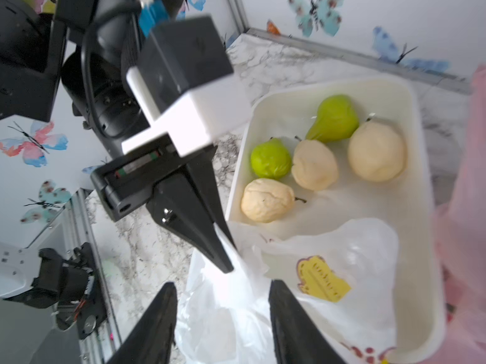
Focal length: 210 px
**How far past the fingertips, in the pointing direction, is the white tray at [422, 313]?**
76 mm

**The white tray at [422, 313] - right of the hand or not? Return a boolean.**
true

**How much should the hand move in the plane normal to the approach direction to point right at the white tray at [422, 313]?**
right 213 mm, then down 132 mm

